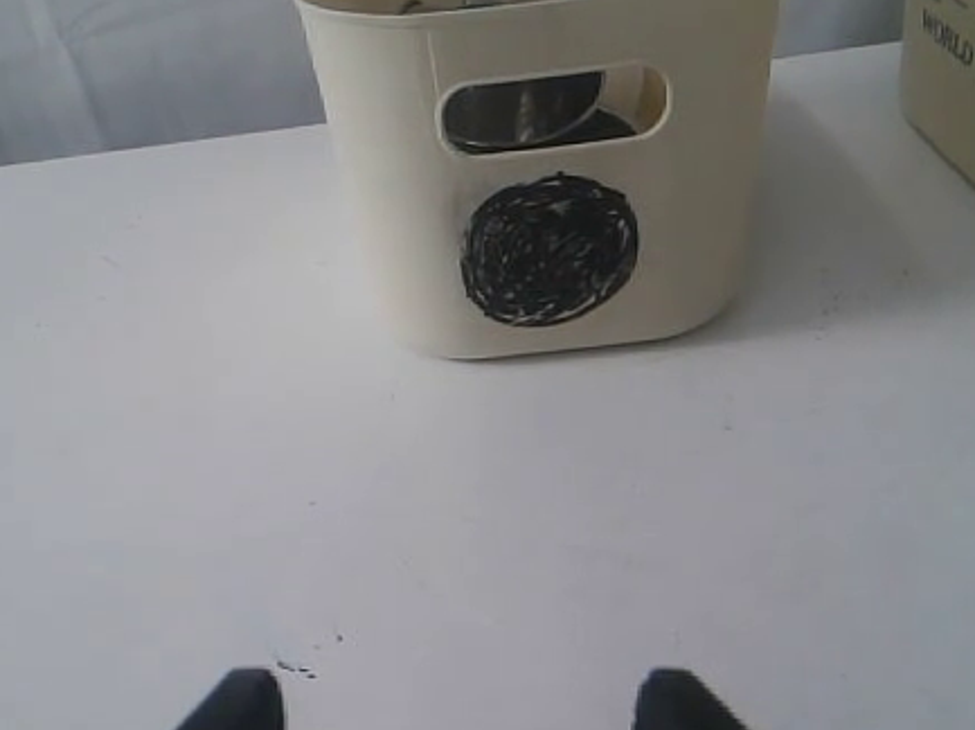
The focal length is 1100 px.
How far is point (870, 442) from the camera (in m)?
0.387
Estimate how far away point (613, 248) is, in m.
0.411
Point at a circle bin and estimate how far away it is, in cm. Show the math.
Position in the image: (575, 242)
Opposite edges: (338, 159), (757, 159)
Span in pixels = 757 - 338 = 419 px
Real span ≈ 15.5 cm
Distance = focal length · real span / span in pixels = 1100 · 15.5 / 419 = 40.7 cm
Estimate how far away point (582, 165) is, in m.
0.387
